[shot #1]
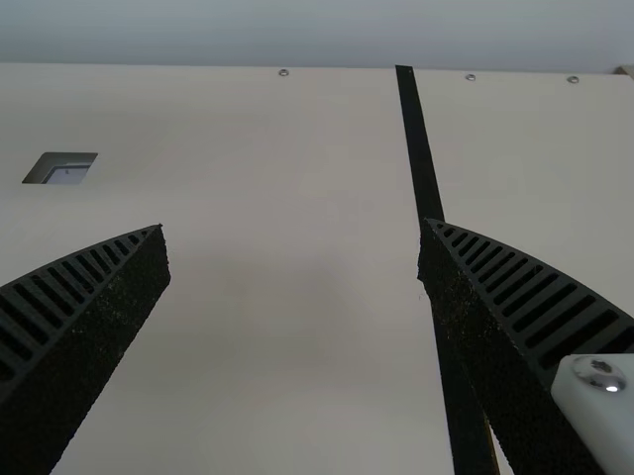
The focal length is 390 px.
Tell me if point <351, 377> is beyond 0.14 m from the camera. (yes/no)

Yes.

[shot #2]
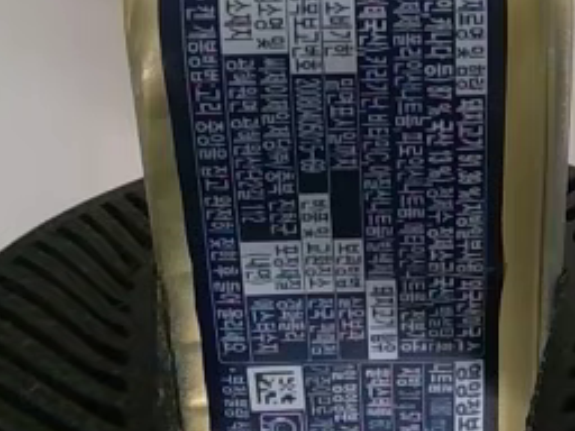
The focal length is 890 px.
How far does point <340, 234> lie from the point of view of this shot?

0.100 m.

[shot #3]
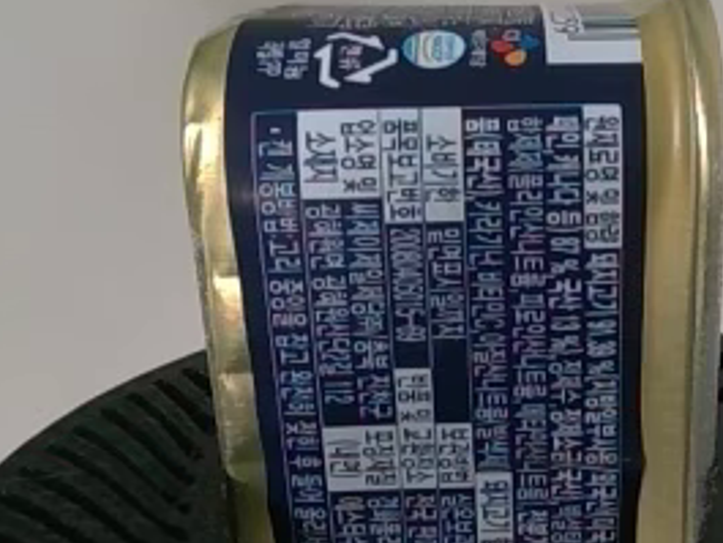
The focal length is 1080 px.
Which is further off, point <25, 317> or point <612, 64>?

Point <25, 317>.

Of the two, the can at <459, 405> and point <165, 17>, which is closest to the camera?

The can at <459, 405>.

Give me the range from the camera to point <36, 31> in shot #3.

0.417 m.

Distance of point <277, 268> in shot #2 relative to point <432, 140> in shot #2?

0.023 m.

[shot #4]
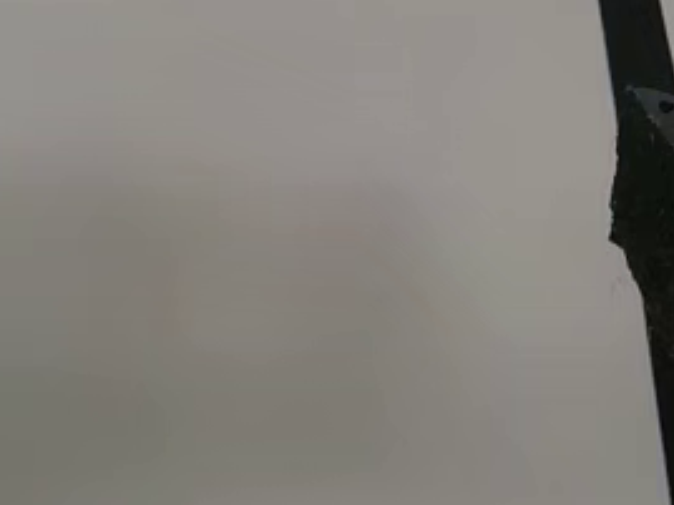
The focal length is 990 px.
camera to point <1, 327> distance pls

0.320 m.

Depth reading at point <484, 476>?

0.293 m.

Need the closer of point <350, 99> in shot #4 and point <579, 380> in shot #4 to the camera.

Point <579, 380> in shot #4.

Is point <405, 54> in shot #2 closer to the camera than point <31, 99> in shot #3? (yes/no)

Yes.

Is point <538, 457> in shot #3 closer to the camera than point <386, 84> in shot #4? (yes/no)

Yes.

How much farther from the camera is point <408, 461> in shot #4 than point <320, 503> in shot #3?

0.196 m.

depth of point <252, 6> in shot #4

0.394 m.

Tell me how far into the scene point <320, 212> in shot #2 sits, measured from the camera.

0.099 m.

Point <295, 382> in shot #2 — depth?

0.107 m.

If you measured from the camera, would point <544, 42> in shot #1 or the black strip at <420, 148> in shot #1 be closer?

The black strip at <420, 148> in shot #1.

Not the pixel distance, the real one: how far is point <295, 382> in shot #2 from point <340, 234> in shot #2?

0.020 m.

